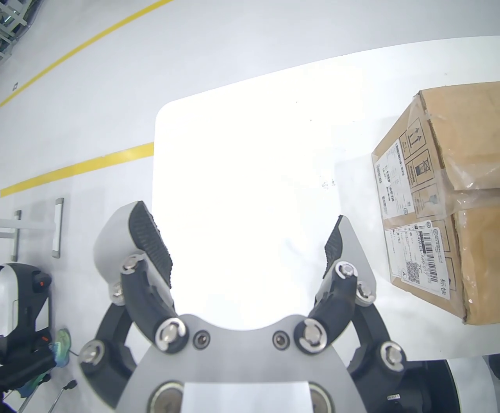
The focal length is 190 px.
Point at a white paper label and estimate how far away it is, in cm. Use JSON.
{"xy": [395, 193], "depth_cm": 26.6}
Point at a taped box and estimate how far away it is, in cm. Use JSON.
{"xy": [436, 164], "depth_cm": 17.7}
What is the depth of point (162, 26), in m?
1.41
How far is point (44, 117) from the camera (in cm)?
170.3
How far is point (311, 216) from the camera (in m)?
0.36
